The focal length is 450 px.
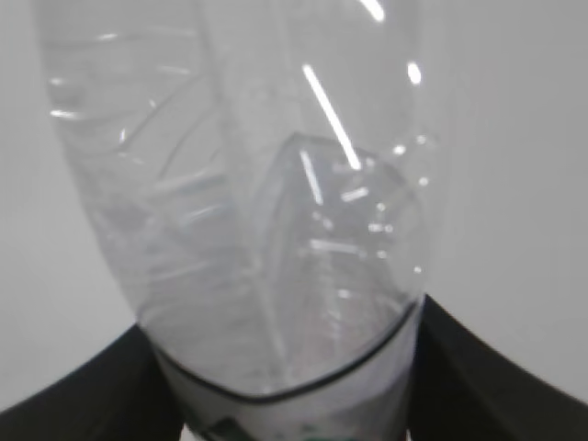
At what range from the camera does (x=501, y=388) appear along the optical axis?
71mm

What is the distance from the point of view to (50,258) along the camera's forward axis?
354mm

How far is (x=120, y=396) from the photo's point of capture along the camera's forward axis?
0.230ft

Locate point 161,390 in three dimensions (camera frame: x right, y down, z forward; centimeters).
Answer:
(-2.6, 3.6, 8.7)

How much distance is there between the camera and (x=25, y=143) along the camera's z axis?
33.6 cm

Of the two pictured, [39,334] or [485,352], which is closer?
[485,352]

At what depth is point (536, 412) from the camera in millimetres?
64

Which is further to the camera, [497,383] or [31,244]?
[31,244]

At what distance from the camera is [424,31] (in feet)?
1.057

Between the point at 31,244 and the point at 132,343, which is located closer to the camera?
the point at 132,343

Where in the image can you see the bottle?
(248, 201)

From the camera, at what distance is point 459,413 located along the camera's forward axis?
0.241 ft

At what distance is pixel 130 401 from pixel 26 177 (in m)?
0.319

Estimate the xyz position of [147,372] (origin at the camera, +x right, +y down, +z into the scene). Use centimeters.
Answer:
(-2.6, 2.9, 7.9)

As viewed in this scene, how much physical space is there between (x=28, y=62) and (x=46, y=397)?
348mm

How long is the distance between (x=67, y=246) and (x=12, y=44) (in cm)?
15.8

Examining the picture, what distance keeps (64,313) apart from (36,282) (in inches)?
1.61

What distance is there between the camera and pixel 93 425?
61mm
